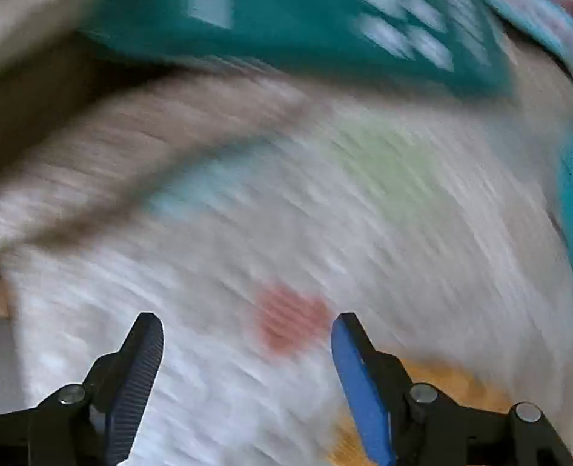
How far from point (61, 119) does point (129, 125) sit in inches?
1.79

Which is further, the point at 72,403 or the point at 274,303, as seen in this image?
the point at 274,303

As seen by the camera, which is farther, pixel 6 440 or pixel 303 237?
pixel 303 237

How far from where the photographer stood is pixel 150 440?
0.523 ft

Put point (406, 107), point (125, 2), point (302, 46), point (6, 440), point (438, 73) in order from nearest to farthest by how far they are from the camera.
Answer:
point (6, 440), point (125, 2), point (302, 46), point (438, 73), point (406, 107)

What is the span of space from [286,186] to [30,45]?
0.579ft

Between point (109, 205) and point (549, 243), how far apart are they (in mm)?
398

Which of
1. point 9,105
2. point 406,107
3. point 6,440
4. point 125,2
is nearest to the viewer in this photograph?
point 6,440

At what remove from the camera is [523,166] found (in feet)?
1.13

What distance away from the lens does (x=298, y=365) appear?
0.655ft

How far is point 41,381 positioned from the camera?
149mm

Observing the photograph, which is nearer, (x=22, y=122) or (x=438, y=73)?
(x=22, y=122)

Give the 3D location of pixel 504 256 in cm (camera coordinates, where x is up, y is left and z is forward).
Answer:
(-2.1, -19.3, 28.8)

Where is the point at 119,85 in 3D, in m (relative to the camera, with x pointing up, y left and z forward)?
(0.097, 0.108, 0.214)

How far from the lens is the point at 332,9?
22.0cm

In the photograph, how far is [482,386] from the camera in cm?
22.2

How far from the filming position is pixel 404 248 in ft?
0.83

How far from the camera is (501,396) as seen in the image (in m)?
0.23

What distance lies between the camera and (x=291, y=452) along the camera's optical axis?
0.584 feet

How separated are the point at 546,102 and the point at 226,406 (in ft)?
1.54

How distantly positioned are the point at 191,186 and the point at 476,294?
225 millimetres

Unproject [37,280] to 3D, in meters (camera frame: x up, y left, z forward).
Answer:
(-0.027, 0.134, 0.168)

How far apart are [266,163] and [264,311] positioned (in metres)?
0.10
